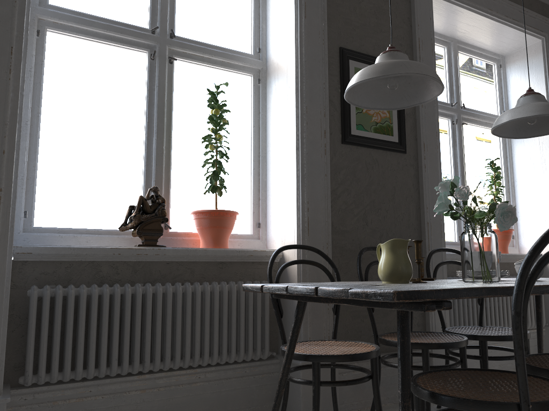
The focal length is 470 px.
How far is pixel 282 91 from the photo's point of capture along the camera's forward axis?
2.88 m

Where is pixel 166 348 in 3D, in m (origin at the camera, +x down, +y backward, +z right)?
(0.69, -2.30, -0.62)

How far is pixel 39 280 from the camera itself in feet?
7.06

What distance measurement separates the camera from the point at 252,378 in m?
2.59

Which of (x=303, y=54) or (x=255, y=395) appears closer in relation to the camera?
(x=255, y=395)

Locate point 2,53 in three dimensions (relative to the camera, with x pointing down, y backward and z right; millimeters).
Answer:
(-631, -1971, -1212)

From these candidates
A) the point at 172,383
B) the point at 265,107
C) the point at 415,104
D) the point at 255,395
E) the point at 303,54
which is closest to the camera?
the point at 415,104

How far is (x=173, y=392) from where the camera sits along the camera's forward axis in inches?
93.2

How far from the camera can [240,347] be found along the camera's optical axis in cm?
249

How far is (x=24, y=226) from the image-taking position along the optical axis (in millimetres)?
2301

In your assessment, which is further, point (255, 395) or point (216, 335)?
point (255, 395)

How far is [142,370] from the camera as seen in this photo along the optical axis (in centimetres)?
226

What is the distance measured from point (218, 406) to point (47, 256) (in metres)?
1.14

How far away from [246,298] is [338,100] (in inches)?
51.3

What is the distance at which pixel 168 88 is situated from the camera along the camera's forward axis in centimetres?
276

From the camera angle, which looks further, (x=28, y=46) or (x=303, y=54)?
(x=303, y=54)

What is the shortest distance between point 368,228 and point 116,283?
57.5 inches

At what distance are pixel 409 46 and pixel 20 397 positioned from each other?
9.89ft

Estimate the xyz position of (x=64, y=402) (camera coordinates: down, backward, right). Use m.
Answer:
(0.88, -2.11, -1.02)

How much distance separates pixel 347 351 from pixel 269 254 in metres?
0.85

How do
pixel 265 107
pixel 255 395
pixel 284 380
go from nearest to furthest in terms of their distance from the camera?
pixel 284 380 < pixel 255 395 < pixel 265 107

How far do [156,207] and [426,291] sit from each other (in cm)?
165

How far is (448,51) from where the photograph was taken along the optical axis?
4.09 metres
